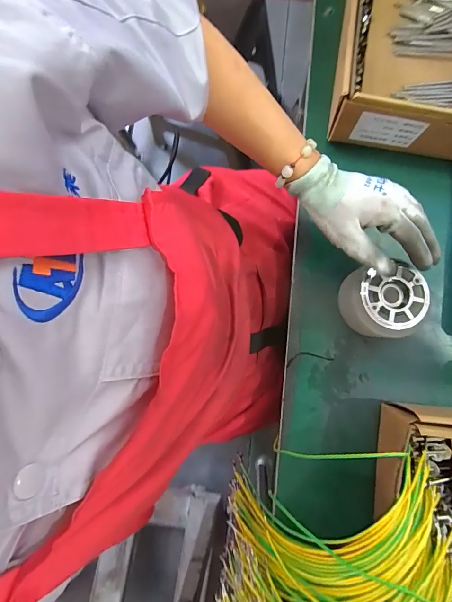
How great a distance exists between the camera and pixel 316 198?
31.9 cm

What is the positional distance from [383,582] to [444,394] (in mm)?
201

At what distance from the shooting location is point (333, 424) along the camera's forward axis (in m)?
0.416

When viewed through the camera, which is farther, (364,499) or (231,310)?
(364,499)

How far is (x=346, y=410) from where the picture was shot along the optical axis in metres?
0.419

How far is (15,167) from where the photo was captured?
0.410 ft

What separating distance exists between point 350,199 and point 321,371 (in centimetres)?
22.0

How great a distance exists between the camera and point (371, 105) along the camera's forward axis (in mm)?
355

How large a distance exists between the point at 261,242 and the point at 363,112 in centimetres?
20.3

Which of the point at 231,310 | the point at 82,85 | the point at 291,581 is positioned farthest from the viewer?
the point at 291,581

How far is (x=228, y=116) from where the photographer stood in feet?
1.002

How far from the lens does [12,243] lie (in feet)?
0.434

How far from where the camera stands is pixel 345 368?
0.426 meters

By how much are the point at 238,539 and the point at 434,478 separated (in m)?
0.248

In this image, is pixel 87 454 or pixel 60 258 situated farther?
pixel 87 454

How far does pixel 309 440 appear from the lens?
1.368ft

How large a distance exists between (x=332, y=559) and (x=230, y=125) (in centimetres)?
42.1

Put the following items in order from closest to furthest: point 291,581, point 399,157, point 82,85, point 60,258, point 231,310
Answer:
point 82,85 < point 60,258 < point 231,310 < point 291,581 < point 399,157

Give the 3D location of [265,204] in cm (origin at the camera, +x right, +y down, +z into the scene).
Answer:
(6.2, -14.8, 49.7)

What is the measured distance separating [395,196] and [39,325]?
29.9cm

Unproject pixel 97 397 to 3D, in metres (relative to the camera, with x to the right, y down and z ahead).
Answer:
(-0.064, 0.048, 0.194)

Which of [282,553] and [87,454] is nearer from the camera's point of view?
[87,454]

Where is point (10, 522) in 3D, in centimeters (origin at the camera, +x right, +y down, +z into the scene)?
(-9.2, 9.4, 17.5)
